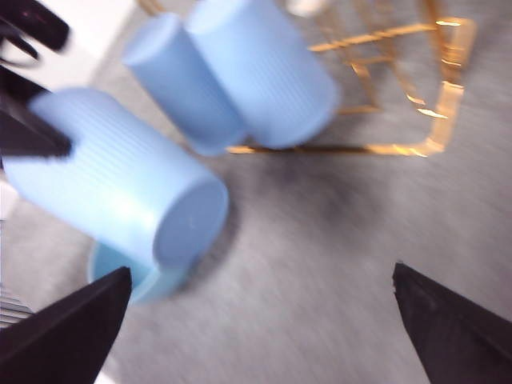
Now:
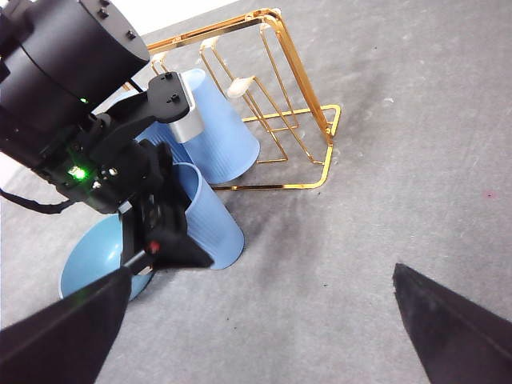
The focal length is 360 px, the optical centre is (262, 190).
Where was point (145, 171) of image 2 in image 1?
moved
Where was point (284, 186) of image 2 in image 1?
[375, 150]
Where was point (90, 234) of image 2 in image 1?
hidden
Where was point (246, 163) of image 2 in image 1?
[318, 116]
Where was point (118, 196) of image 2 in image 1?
moved
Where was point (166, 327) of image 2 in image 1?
[211, 331]
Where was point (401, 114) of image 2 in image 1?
out of view
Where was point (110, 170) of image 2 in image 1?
moved
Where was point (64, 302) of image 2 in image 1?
on the gripper
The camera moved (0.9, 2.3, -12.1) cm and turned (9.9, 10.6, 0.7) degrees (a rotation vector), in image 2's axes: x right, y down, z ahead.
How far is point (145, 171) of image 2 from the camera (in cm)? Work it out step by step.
Same point in image 1: it moved, so can't triangulate
Depth by eye ≈ 27.9 cm
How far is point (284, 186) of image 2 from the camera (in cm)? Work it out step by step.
Same point in image 1: (375, 150)
Lens distortion: small
Corrected for the turn = (375, 150) rotated by (-9.9, -10.6, -0.7) degrees = (305, 212)
Disparity in y = 212 - 186 = 26 px
Pixels from centre = 212 - 190 = 22 px
Depth = (focal length · move down - pixels from centre · move ahead) / disparity = (360 · 2.3 - 22 · (-12.1)) / 26 = (828 - (-266.2)) / 26 = 1094.2 / 26 = 42.1 cm
